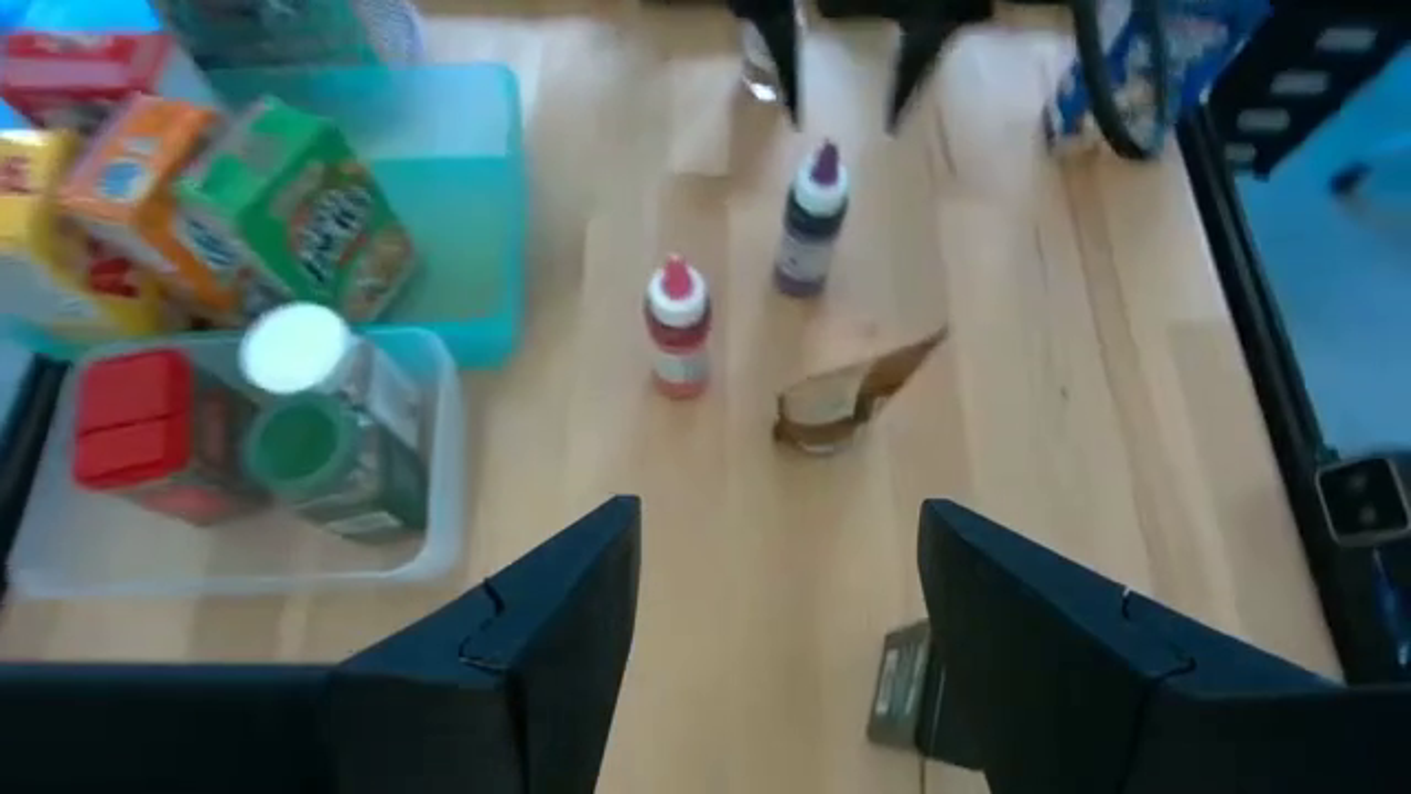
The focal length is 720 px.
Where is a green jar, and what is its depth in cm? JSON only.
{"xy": [336, 466], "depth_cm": 29.7}
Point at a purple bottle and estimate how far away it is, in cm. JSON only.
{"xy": [816, 210], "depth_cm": 37.9}
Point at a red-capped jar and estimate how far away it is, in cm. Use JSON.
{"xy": [677, 296], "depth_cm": 34.3}
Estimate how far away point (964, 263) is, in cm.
47.1
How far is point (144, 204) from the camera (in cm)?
32.6
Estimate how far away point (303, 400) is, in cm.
30.4
